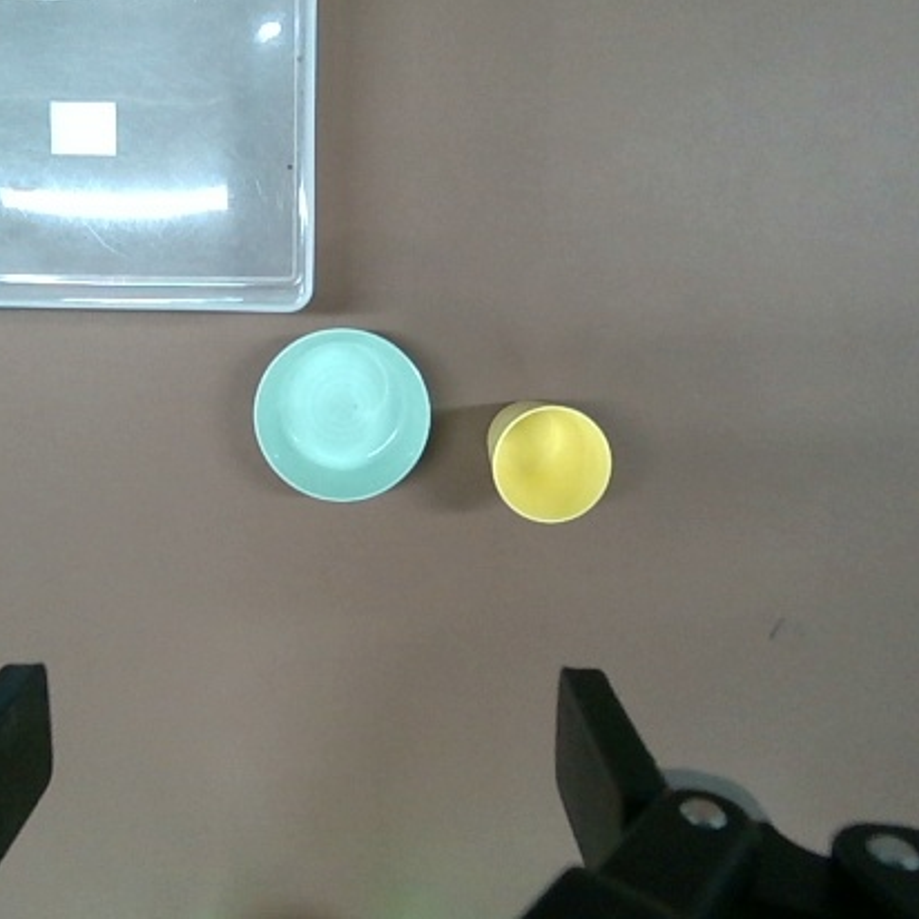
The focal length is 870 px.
### fingers to the cup at (552,456) how far
1: 665 millimetres
2: 304 millimetres
3: 205 millimetres
4: 449 millimetres
4

